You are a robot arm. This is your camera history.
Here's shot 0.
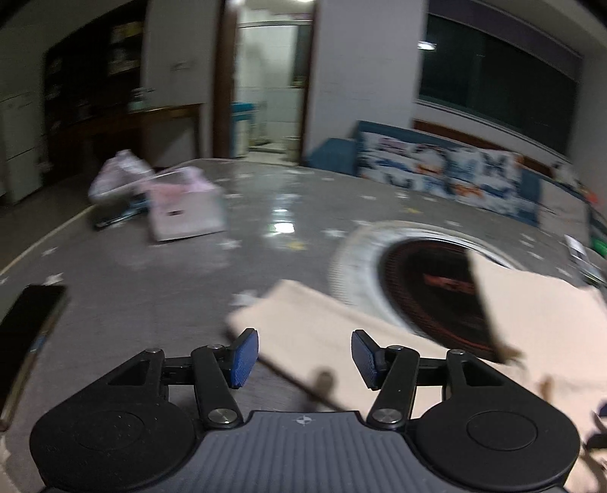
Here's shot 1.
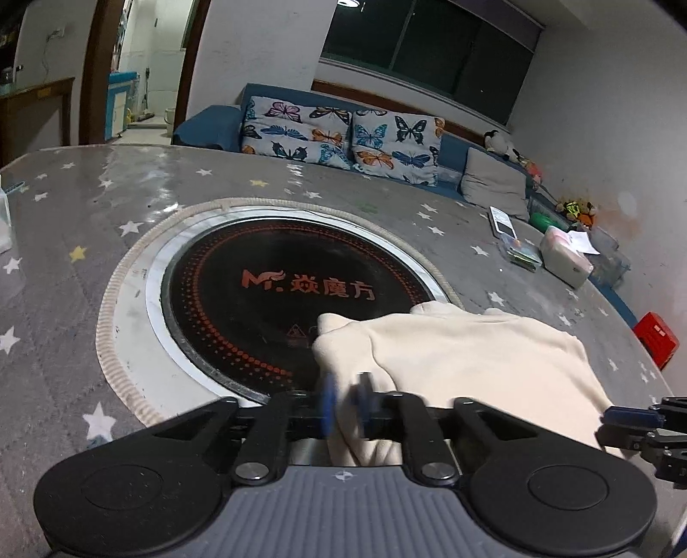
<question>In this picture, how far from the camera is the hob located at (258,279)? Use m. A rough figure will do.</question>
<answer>approx. 0.25 m</answer>
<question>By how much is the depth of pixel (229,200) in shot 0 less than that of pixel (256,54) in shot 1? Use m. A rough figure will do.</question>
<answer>1.04 m</answer>
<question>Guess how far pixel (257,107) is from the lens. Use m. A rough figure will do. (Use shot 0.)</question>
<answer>approx. 3.74 m</answer>
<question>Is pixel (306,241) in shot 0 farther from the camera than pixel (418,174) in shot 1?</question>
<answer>no</answer>
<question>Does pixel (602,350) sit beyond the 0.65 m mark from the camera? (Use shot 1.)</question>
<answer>no</answer>
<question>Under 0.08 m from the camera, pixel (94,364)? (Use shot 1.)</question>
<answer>no</answer>
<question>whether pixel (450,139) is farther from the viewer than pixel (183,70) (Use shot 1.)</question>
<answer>yes</answer>
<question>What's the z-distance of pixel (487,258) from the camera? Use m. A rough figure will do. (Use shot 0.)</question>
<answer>approx. 0.35 m</answer>
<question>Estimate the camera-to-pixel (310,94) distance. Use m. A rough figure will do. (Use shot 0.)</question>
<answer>approx. 1.86 m</answer>
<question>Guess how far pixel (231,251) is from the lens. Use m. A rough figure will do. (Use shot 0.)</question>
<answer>approx. 0.30 m</answer>
